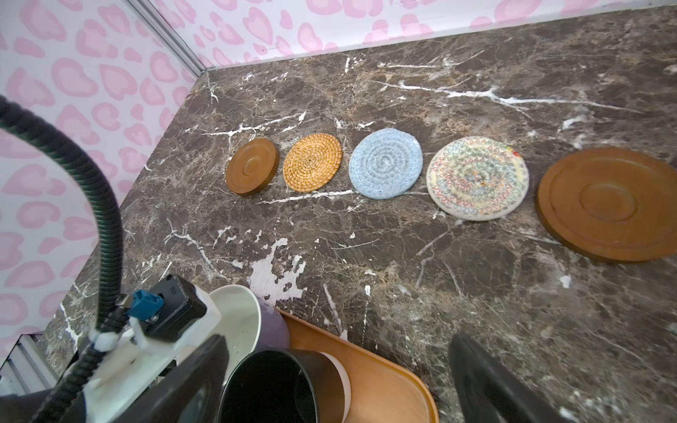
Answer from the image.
Measured sideways from the fingers, the position of the lavender cup at (x=272, y=330) is 6.3 centimetres to the left.
The along-axis distance from the fingertips to the lavender cup at (x=272, y=330) works out to 10.7 centimetres.
